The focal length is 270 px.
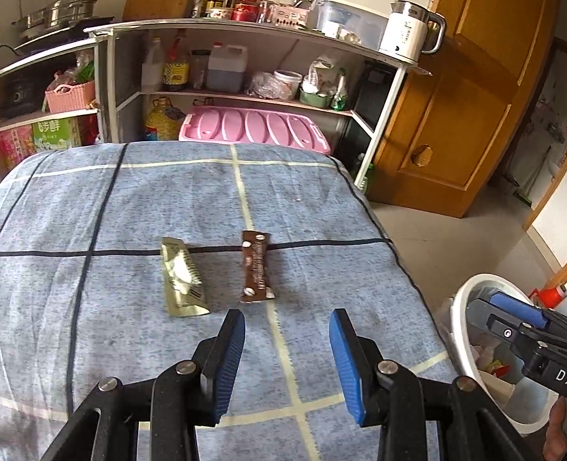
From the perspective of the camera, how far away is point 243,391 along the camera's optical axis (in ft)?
0.528

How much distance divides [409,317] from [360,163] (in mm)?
998

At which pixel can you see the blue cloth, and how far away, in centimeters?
(74, 312), 16.6 centimeters

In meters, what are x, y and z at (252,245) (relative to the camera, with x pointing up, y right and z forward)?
(-0.015, -0.030, 0.258)

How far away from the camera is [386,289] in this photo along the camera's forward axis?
0.833 ft

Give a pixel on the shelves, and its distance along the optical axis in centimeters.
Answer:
(249, 94), 106.1 centimeters

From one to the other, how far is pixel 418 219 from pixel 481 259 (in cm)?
47.1

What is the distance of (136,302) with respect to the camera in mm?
189

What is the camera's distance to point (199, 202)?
293mm

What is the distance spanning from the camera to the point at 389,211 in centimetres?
132.3

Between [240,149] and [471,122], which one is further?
[471,122]

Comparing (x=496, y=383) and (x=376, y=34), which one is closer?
(x=496, y=383)

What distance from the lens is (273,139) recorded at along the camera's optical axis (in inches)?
35.92

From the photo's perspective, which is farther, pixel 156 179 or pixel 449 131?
pixel 449 131

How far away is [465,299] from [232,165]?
13.75 inches

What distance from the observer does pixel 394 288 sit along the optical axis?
25.7cm

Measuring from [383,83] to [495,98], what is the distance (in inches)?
23.65

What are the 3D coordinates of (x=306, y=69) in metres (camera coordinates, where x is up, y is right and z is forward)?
(0.784, 0.106, 1.131)

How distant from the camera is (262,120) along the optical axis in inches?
40.08
